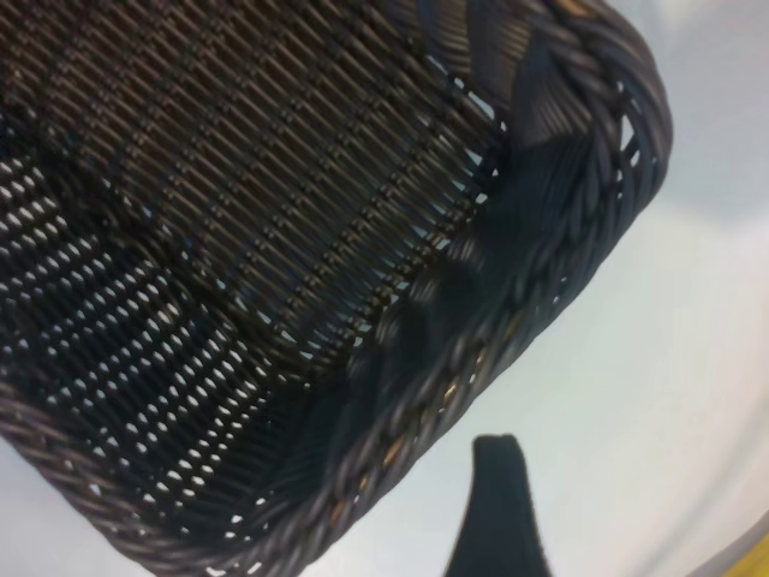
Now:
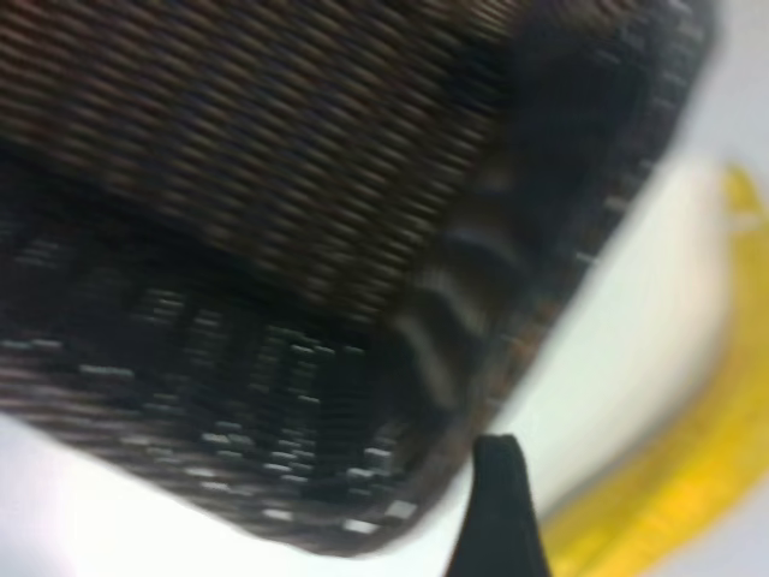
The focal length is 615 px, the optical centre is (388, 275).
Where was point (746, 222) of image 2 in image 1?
out of view
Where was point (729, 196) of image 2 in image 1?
out of view
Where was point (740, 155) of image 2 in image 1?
out of view
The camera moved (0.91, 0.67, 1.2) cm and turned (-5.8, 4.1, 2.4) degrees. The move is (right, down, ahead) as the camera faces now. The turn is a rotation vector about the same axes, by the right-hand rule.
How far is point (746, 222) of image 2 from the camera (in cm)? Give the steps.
In image 1: out of view, so can't triangulate
Estimated depth ≈ 27.4 cm
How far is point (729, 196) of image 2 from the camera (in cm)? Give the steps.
In image 1: out of view, so can't triangulate
Estimated depth ≈ 27.4 cm
